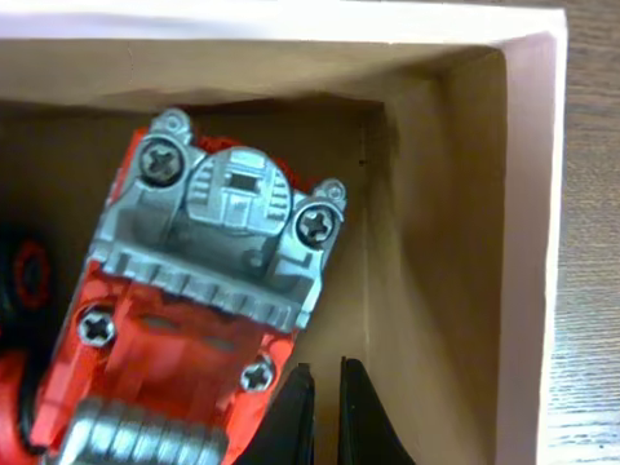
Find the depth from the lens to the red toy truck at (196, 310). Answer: 3.9 inches
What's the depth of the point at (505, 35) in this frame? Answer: 2.6 inches
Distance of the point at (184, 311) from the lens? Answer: 3.9 inches
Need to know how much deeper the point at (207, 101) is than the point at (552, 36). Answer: 2.3 inches
